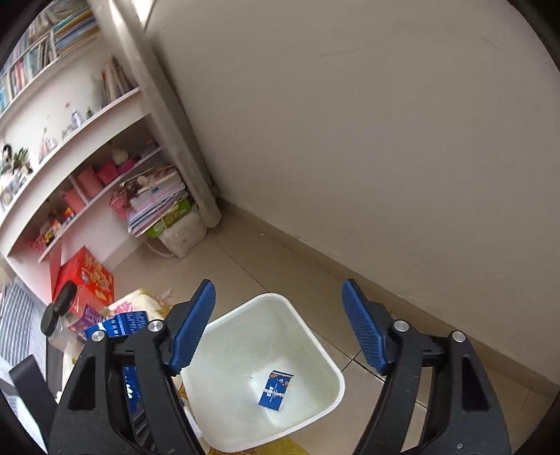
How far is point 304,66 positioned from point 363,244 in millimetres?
367

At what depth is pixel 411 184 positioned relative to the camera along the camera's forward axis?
0.270 metres

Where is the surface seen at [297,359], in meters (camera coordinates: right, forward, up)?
(0.036, 0.406, -0.287)

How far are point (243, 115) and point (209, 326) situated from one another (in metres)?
0.479

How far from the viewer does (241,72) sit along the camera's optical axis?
37.7cm

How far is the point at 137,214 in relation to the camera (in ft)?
2.495

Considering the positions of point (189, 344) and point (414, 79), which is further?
point (414, 79)

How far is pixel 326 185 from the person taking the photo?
42.7 cm

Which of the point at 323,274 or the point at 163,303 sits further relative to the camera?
the point at 323,274

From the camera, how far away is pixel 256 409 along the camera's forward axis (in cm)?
35.1

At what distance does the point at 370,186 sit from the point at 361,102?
14.2cm

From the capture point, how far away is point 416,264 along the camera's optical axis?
1.133 ft

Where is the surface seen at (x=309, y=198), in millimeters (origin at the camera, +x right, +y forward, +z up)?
(67, 500, 70)

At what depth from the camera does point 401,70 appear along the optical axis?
17.4cm

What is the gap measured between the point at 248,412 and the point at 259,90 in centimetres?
68.6

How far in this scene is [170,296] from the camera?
0.766 meters

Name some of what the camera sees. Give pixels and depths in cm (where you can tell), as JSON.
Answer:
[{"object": "white bin", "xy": [329, 392]}, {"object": "small blue packet", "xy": [275, 389], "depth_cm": 38.7}, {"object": "red box", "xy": [84, 280]}, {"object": "beige wall", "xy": [385, 140], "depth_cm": 26.2}]
